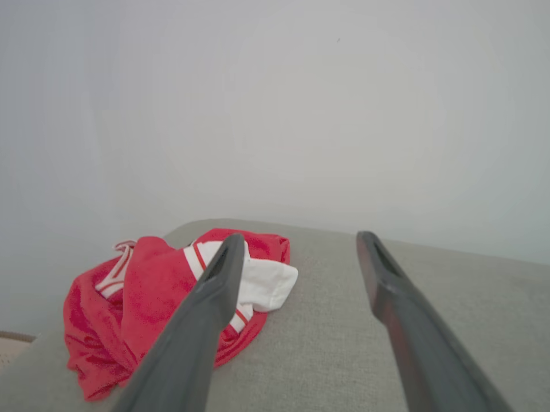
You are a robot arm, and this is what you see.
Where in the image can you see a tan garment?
not in the image
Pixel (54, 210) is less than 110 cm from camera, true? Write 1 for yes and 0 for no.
1
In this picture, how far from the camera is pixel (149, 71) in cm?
62.1
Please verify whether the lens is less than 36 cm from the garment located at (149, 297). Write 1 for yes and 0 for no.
1
